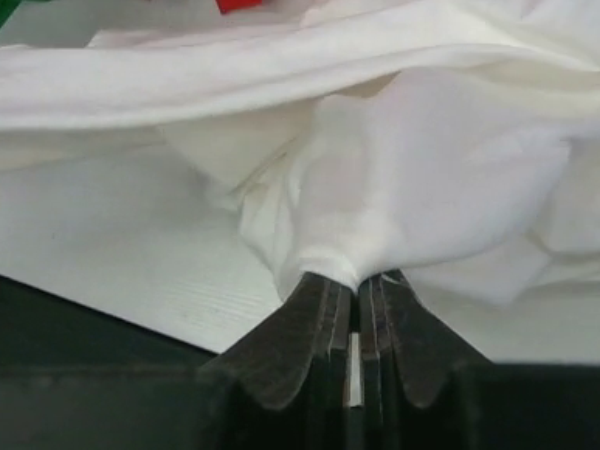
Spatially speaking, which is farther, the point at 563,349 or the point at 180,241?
the point at 180,241

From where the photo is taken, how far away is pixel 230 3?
454 mm

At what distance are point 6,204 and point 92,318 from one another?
12.0 cm

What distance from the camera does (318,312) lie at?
10.2cm

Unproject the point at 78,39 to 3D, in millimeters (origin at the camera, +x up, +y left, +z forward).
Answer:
(150, 178, 500)

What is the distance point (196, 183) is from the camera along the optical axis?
46.7 cm

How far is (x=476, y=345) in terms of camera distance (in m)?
0.408

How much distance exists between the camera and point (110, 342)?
48.2cm

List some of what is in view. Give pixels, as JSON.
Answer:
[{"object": "fabric", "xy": [486, 137]}]

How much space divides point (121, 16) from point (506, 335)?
0.379 metres

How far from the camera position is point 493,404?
0.110 ft

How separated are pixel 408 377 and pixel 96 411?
0.047 m

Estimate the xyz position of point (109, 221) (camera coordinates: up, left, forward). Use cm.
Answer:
(0.4, 14.6, 48.6)

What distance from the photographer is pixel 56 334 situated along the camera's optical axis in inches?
19.47

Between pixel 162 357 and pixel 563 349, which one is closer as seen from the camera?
pixel 563 349

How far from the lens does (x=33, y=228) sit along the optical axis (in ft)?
1.653

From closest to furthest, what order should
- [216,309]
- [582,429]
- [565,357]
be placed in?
[582,429], [565,357], [216,309]
